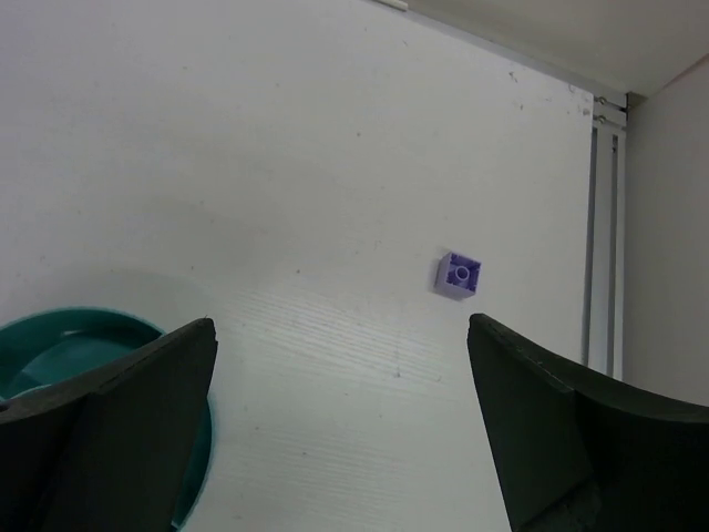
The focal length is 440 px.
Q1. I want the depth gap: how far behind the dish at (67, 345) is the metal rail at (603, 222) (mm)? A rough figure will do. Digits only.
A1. 186

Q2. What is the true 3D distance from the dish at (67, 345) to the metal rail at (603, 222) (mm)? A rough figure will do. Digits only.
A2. 521

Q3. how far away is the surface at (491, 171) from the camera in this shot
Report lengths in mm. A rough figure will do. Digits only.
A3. 457

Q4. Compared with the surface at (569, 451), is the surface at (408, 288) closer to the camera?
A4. Nope.

